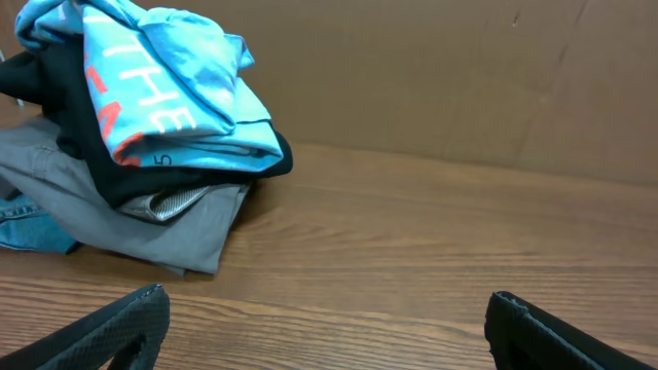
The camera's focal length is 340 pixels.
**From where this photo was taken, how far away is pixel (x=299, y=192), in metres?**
0.465

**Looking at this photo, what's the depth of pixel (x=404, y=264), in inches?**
14.3

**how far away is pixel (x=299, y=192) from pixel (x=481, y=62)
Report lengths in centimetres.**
36.9

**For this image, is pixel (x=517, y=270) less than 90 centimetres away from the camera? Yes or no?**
yes

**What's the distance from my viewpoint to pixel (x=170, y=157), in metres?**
0.281

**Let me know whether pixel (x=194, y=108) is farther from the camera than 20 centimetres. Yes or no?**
yes

